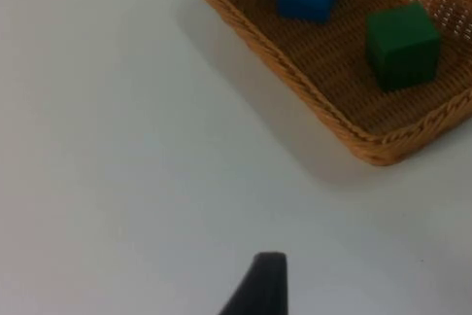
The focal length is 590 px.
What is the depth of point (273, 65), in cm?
48.0
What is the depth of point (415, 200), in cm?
46.0
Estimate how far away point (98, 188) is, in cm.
48.7
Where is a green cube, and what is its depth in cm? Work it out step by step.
Pixel: (403, 40)
Opposite edges: (393, 8), (413, 85)
Span in the image = √((413 − 393)² + (85 − 8)²) = 80 px
Actual span ≈ 6.7 cm
Distance from the camera = focal length × actual span / span in the image = 590 × 6.7 / 80 = 49.4 cm
